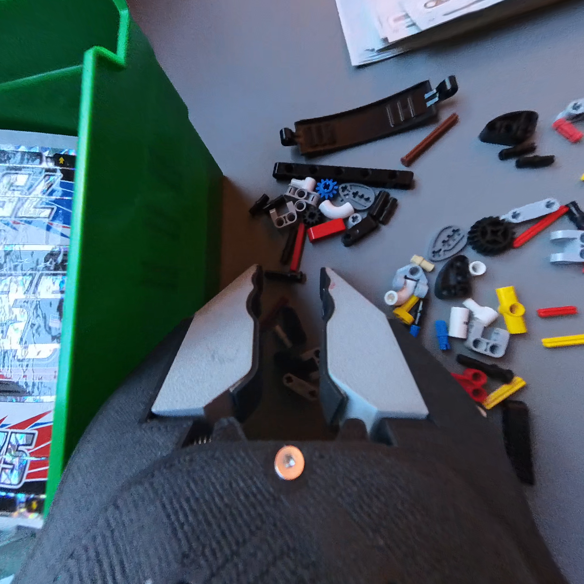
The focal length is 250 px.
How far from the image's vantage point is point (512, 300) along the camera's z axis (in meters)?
0.126

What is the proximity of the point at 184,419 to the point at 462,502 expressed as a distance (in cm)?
6.1

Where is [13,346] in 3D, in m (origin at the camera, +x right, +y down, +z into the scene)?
(-0.141, 0.028, 0.124)

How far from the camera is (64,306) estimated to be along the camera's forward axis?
0.067 metres

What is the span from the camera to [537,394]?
0.126 metres

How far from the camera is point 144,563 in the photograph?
0.038 m

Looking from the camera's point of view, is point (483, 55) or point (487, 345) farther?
point (483, 55)

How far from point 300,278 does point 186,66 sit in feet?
0.640

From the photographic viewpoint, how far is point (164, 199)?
107 millimetres

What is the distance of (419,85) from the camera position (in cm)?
14.9

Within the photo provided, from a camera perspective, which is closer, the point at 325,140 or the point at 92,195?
the point at 92,195

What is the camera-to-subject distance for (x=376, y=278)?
0.487 feet

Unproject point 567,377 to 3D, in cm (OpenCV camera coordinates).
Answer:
(13.9, 4.4, 12.4)

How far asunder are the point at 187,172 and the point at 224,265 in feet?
0.203

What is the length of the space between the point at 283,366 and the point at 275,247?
0.076m

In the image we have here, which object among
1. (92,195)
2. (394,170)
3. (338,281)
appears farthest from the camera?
(394,170)

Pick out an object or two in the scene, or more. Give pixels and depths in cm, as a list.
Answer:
- shiny sticker sheet (28,284): 12.7 cm
- green bin (104,189): 7.6 cm
- short black pin (284,276): 15.5 cm
- red axle (298,248): 15.5 cm
- grey table (252,79): 18.0 cm

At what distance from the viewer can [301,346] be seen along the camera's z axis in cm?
15.2
